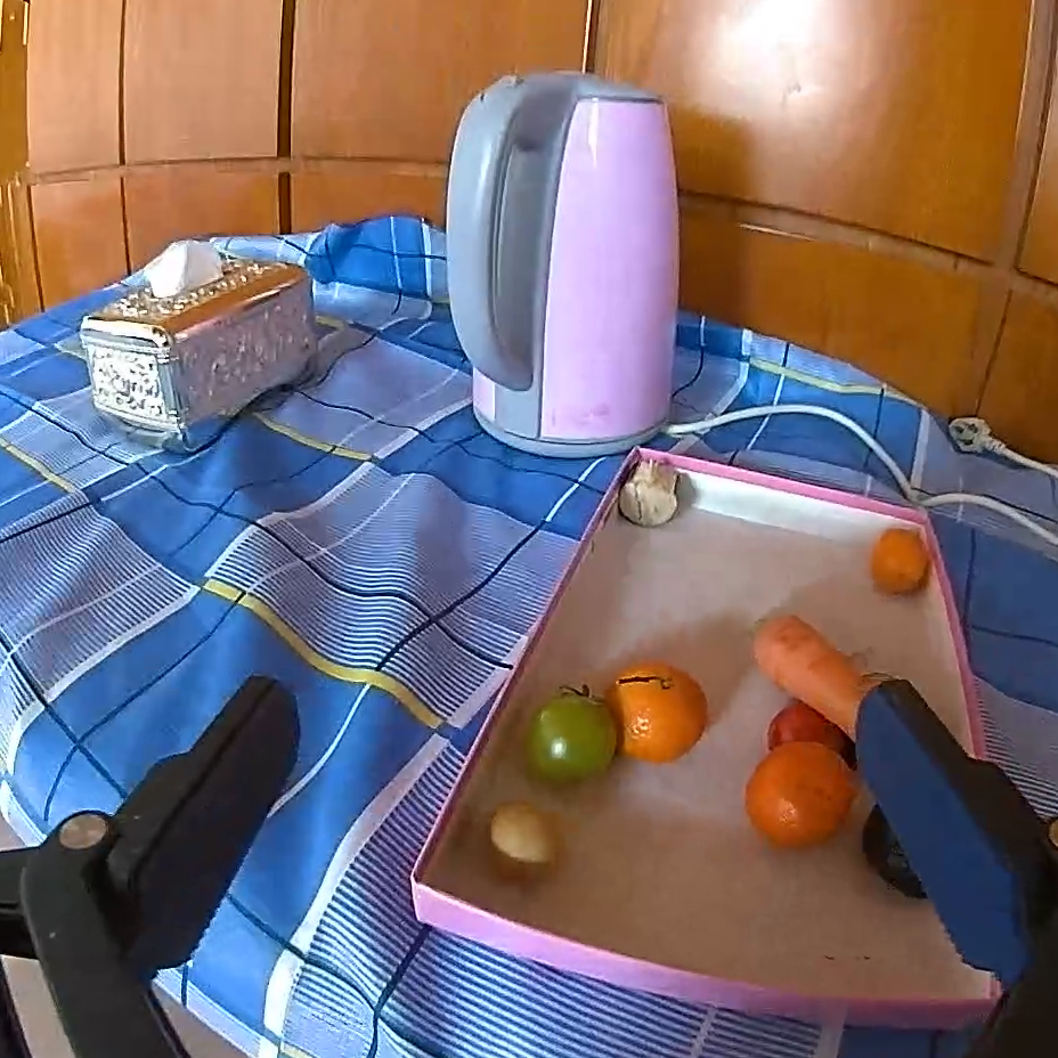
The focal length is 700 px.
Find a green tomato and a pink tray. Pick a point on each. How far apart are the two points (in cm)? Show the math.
Green tomato: pixel (571, 742), depth ≈ 23.3 cm
Pink tray: pixel (667, 892), depth ≈ 20.5 cm
Difference across the image ≈ 5.7 cm
Depth difference = 23.3 - 20.5 = 2.8 cm
Distance = sqrt(difference across the image^2 + depth difference^2) = sqrt(5.7^2 + 2.8^2) = 6.4 cm
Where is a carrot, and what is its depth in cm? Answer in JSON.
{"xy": [799, 660], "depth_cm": 26.5}
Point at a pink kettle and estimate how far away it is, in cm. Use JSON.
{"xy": [566, 167], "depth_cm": 37.5}
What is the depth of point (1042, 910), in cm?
5.6
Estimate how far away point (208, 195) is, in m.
0.779
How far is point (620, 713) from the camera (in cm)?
24.8
